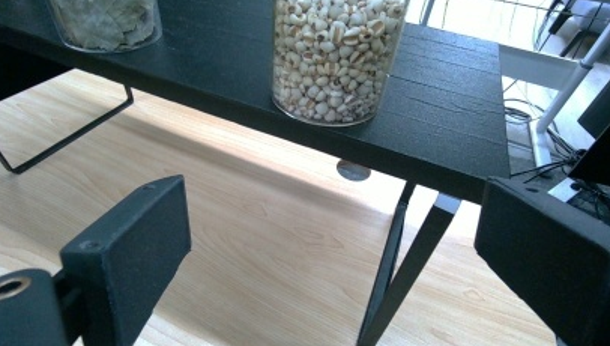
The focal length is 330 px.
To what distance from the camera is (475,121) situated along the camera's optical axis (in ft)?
0.616

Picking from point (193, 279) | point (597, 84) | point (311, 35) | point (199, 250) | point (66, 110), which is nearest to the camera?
point (311, 35)

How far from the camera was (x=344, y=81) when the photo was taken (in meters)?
0.153

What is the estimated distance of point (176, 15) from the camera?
0.866ft

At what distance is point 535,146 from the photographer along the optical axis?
162.0cm

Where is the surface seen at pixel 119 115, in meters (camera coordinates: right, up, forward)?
(-0.295, 0.092, 0.513)

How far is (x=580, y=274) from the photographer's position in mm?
65

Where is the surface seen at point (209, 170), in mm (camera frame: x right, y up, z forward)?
(-130, 3, 443)

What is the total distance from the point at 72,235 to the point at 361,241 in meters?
0.321

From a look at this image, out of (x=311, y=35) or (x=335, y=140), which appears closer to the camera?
(x=311, y=35)

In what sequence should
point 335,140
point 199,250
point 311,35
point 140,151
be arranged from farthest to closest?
point 140,151 > point 199,250 > point 335,140 > point 311,35

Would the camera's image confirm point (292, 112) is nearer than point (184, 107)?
Yes

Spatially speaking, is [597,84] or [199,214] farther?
[597,84]

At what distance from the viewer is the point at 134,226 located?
67 millimetres

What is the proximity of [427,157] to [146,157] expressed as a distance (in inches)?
15.90

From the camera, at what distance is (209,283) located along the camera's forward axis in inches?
12.95

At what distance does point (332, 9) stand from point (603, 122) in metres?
1.922

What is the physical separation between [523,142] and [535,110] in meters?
0.392

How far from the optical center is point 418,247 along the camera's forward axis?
19.0 cm

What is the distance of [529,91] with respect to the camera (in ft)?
6.814

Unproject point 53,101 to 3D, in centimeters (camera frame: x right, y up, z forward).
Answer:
(-40.8, 11.6, 52.1)

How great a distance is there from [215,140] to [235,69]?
0.977ft

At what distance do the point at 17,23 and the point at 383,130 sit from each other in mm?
264
